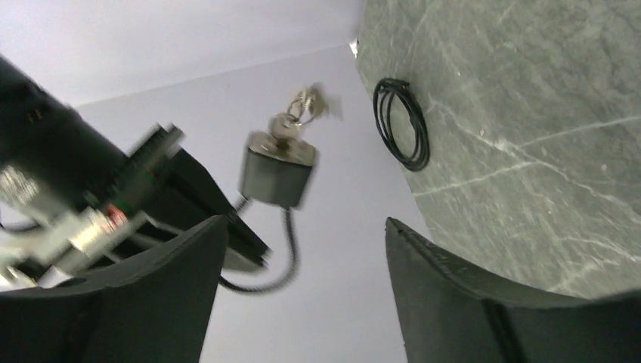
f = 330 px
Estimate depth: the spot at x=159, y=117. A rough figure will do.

67 centimetres

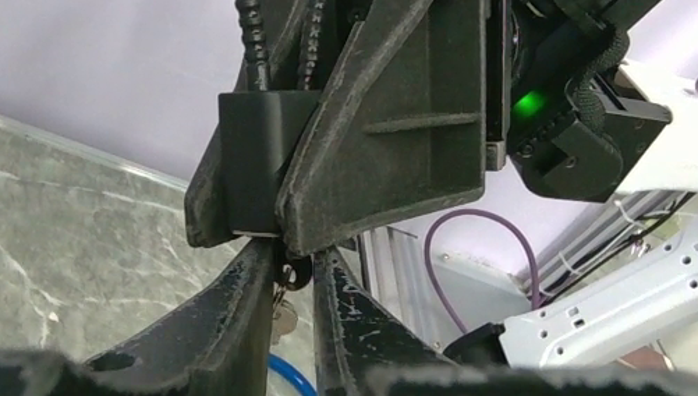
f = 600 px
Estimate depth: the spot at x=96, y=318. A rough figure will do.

51 centimetres

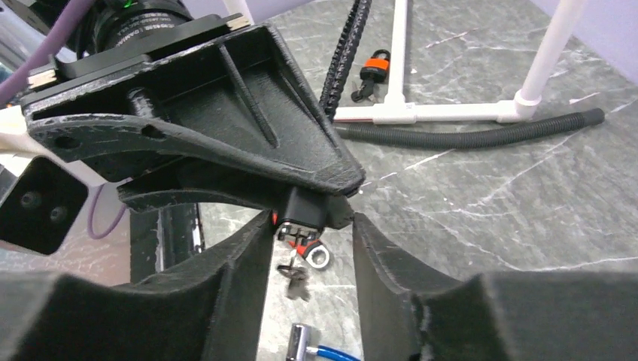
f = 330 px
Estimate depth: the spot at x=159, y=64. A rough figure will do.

13 centimetres

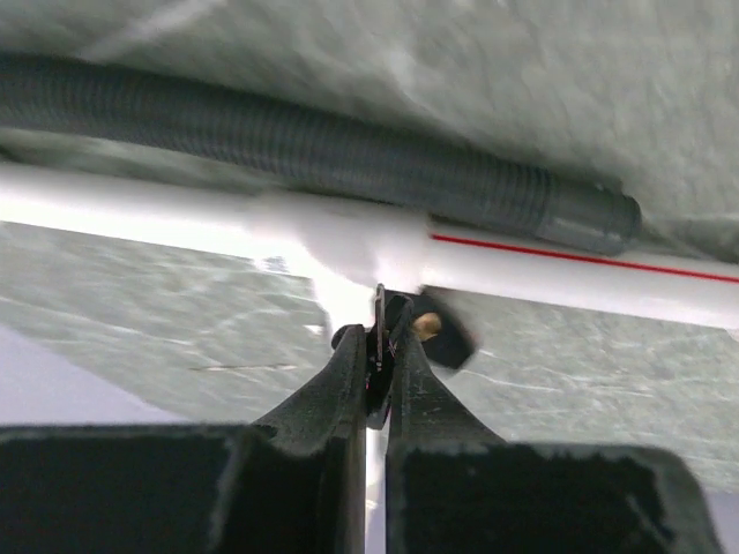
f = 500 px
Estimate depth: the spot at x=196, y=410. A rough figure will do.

50 centimetres

